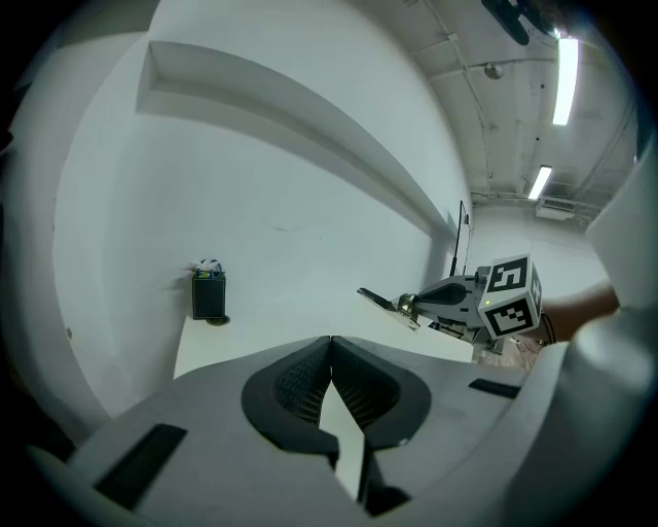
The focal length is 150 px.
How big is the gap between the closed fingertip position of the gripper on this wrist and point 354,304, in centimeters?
70.8

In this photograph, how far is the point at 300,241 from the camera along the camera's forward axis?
0.63 meters

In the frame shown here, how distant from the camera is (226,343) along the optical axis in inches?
12.36

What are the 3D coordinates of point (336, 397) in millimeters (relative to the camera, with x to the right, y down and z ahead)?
(12, 249, 233)

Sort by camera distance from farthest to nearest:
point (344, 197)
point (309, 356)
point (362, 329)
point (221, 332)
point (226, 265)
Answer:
point (344, 197)
point (362, 329)
point (226, 265)
point (221, 332)
point (309, 356)

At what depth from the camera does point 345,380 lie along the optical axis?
0.285 feet

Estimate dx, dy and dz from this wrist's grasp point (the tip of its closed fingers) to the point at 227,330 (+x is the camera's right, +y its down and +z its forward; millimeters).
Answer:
(-290, 134, 252)

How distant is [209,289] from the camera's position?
0.37 metres

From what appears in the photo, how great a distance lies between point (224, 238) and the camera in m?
0.45

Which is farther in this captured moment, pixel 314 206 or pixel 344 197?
pixel 344 197

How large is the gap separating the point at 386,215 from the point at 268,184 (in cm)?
76.5

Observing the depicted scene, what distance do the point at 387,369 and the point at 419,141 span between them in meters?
1.40

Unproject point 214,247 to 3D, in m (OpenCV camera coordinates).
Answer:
(-0.376, -0.050, 0.435)

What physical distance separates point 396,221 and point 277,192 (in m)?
0.88

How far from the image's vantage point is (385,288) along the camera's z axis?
3.672 feet

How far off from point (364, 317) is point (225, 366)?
2.101 ft

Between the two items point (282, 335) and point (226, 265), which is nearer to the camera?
point (282, 335)

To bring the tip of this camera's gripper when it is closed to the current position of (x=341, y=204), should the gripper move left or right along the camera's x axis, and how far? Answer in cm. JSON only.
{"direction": "right", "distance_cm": 4.9}

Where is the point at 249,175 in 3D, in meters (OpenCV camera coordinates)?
(-0.280, -0.303, 0.461)

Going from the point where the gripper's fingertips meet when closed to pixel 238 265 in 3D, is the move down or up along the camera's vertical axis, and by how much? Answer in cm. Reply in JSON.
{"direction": "up", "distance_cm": 4.6}

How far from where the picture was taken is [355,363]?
80mm

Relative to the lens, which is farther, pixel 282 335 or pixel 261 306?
pixel 261 306

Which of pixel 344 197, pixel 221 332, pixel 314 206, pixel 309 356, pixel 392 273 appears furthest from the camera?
pixel 392 273

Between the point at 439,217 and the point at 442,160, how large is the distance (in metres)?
0.65

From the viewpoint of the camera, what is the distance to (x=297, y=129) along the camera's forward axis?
0.52 meters

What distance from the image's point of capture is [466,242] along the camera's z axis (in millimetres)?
1939

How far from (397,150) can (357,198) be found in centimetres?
34.8
